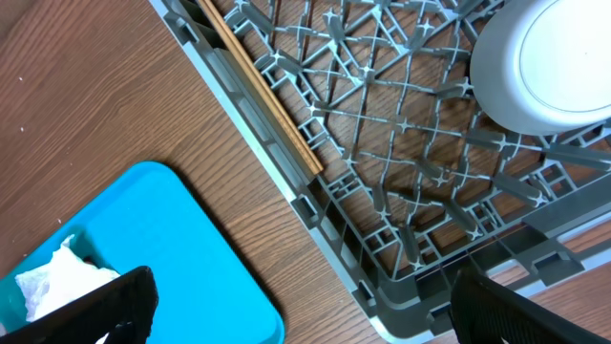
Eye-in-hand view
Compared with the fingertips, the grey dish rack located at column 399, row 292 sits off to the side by 3.9 in right.
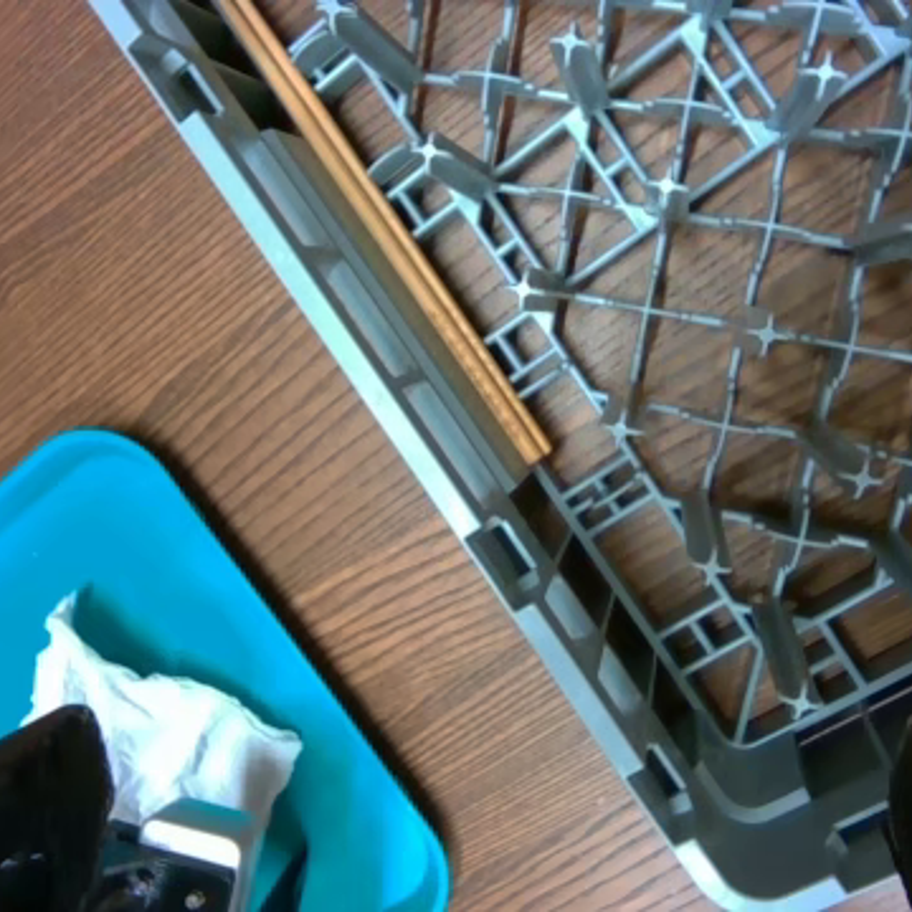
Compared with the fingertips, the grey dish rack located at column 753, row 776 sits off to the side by 3.9 in right.
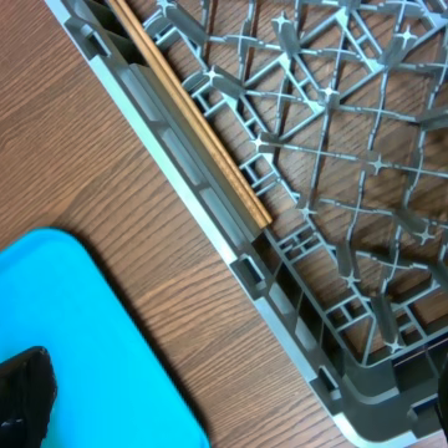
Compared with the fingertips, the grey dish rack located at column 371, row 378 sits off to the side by 4.0 in right.
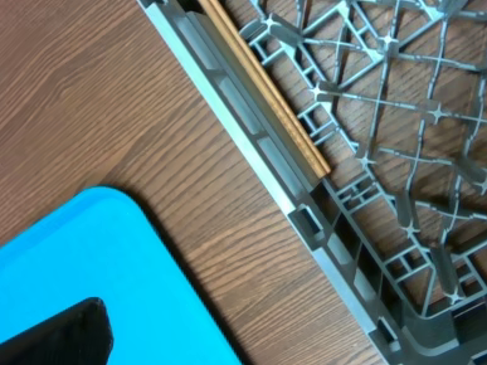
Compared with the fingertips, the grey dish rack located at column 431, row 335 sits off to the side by 3.9 in right.
